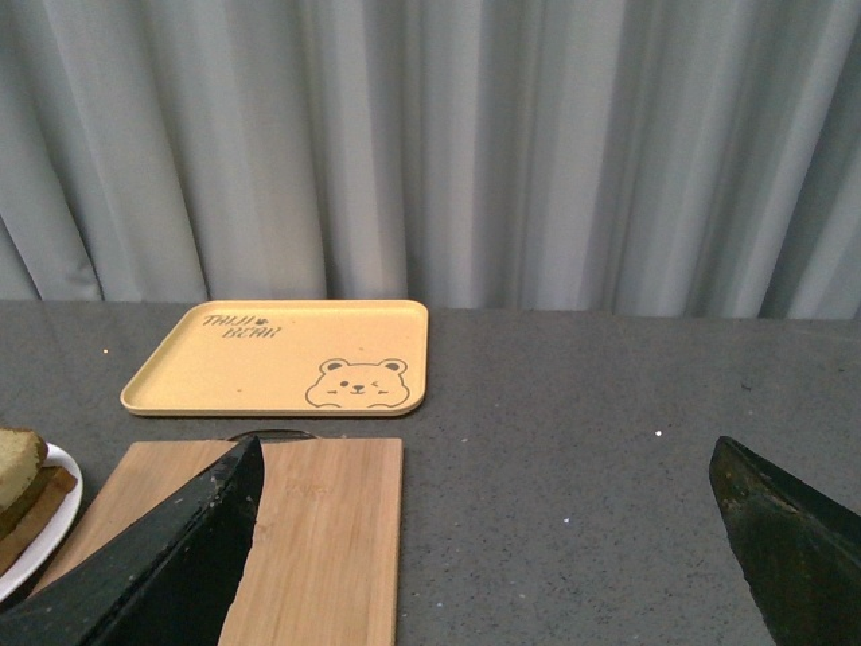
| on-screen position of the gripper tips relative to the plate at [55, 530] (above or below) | Above |
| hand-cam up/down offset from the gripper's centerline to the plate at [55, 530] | Down by 25.1 cm |
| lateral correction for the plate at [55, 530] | Left by 28.2 cm |
